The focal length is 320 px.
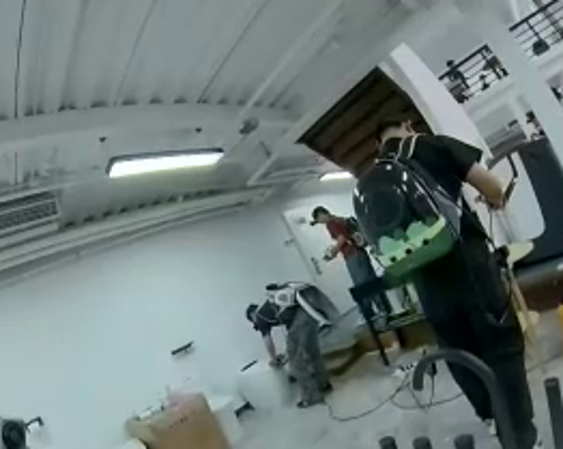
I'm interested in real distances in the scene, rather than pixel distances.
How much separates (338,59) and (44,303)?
3.22m

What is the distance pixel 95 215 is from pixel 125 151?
2.646 feet

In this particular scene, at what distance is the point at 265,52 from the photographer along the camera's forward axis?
2462mm

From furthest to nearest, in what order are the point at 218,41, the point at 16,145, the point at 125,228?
the point at 125,228
the point at 218,41
the point at 16,145

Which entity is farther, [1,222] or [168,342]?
[168,342]

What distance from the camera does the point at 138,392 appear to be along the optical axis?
7.724 ft

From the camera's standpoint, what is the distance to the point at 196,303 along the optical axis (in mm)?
3193

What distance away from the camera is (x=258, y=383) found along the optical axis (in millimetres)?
2918

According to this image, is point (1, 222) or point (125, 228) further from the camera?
point (125, 228)

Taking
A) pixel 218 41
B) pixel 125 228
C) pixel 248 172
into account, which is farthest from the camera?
pixel 248 172

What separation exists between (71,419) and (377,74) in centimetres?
405.0

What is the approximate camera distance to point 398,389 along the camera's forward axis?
217.7 centimetres

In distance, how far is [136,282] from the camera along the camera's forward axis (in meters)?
2.89

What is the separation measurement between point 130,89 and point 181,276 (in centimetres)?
188.4

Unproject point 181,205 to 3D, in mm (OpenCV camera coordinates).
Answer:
(-1008, -230, 3407)

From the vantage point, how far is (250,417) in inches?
107.58

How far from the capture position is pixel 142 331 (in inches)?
105.21

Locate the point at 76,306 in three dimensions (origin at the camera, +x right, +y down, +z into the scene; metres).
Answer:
(-1.727, 0.614, 2.400)

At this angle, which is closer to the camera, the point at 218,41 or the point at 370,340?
the point at 218,41

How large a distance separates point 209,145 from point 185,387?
7.441ft

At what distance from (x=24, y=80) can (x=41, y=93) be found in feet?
0.48

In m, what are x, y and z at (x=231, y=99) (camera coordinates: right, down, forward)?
(-0.370, -1.022, 2.773)

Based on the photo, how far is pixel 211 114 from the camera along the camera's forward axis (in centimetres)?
259.7
